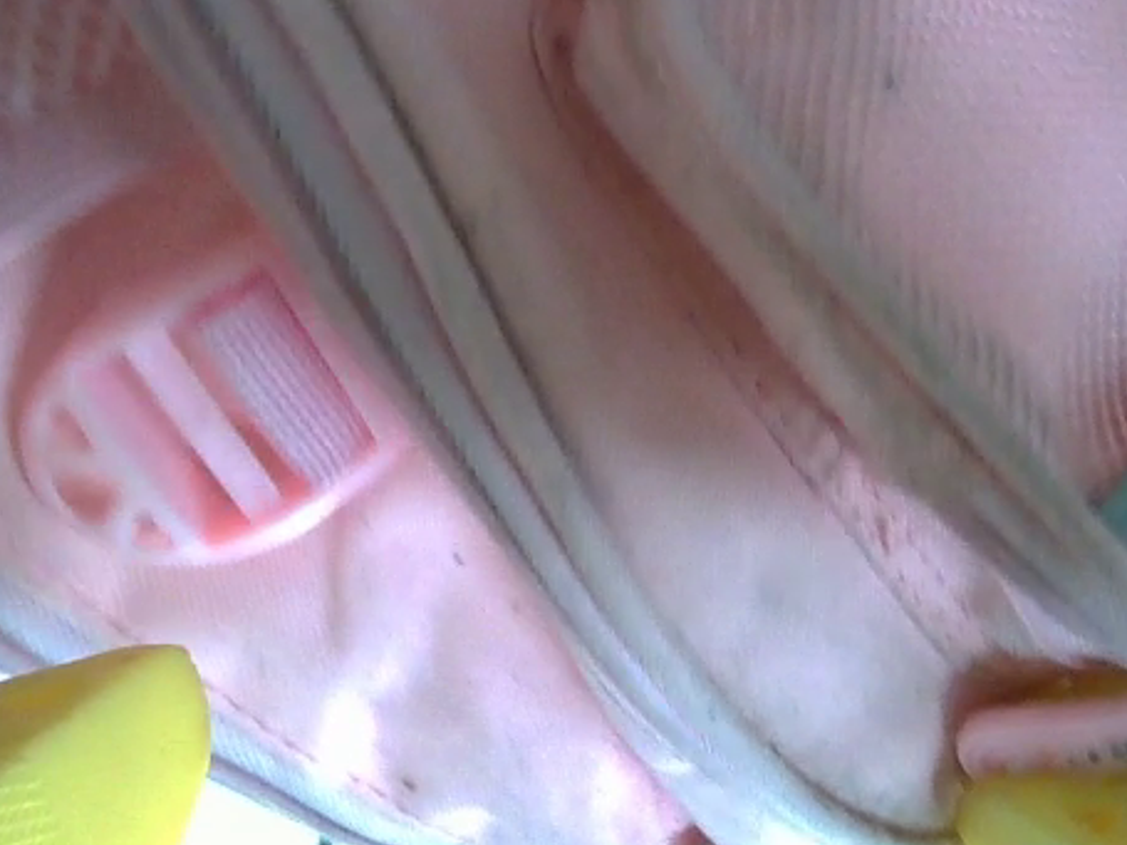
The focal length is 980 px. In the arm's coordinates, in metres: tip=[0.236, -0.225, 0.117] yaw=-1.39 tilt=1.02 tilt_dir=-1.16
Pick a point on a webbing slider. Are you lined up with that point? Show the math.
Webbing slider: pixel (196, 415)
Where the gripper would land, going straight down: (359, 567)
Gap right in the picture ~ -0.014 m
Gap up in the picture ~ 0.022 m
Picture right, in the arm's axes = (cos(yaw), sin(yaw)) = (cos(-1.39), sin(-1.39)) = (0.180, -0.984)
Picture up, in the arm's axes = (-sin(yaw), cos(yaw)) = (0.984, 0.180)
Move = gap right * picture right + gap up * picture up = -0.014 * (0.180, -0.984) + 0.022 * (0.984, 0.180) = (0.019, 0.018) m
Target = tip + move = (0.236, -0.225) + (0.019, 0.018) = (0.255, -0.207) m
Length of the move = sqrt(0.019**2 + 0.018**2) = 0.026 m
Lined up (within 0.02 m)? 0.026 >= 0.02, so no
